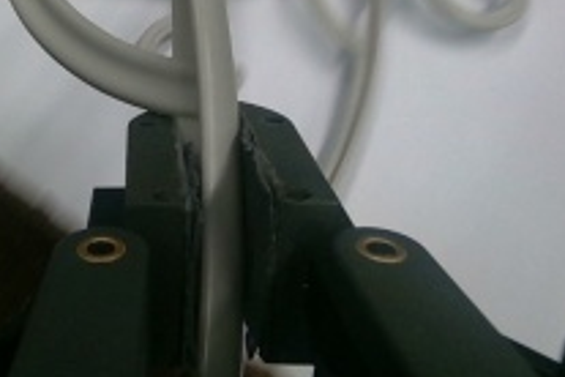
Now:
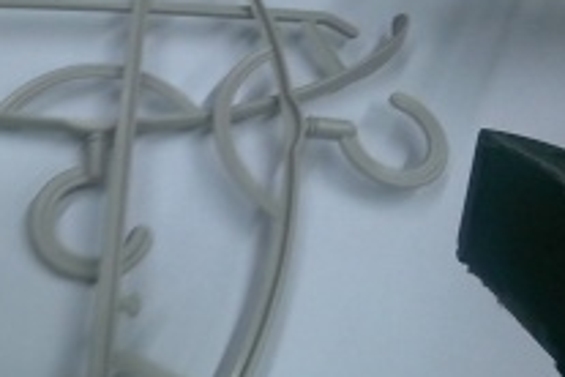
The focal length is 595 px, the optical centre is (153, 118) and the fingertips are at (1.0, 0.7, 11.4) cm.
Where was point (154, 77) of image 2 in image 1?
out of view
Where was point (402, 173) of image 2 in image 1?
[483, 16]
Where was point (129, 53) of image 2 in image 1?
out of view
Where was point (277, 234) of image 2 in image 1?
[360, 71]
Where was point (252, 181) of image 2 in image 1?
[337, 25]
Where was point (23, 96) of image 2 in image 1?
out of view
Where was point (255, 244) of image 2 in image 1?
[339, 80]
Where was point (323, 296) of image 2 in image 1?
[402, 124]
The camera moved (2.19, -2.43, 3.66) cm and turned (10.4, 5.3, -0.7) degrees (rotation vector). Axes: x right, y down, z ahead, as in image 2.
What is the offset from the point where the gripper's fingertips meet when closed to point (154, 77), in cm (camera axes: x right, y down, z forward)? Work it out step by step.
Same point in image 1: out of view, so can't triangulate
Depth by eye: about 37.4 cm
Right of the camera = (x - centre x) * depth / focal length = (154 - 153) * 37.4 / 595 = 0.1 cm
Down from the camera = (y - centre y) * depth / focal length = (77 - 118) * 37.4 / 595 = -2.6 cm
From the fingertips = (right, down, depth) - fingertips = (0.1, -2.6, 37.4) - (1.0, 0.7, 11.4) = (-0.9, -3.3, 26.0) cm
Between the fingers? no
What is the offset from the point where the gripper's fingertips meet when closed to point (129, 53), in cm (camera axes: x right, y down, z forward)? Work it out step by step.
Same point in image 1: out of view, so can't triangulate
Depth by eye: about 37.7 cm
Right of the camera = (x - centre x) * depth / focal length = (129 - 153) * 37.7 / 595 = -1.5 cm
Down from the camera = (y - centre y) * depth / focal length = (53 - 118) * 37.7 / 595 = -4.1 cm
From the fingertips = (right, down, depth) - fingertips = (-1.5, -4.1, 37.7) - (1.0, 0.7, 11.4) = (-2.5, -4.8, 26.3) cm
Between the fingers? no
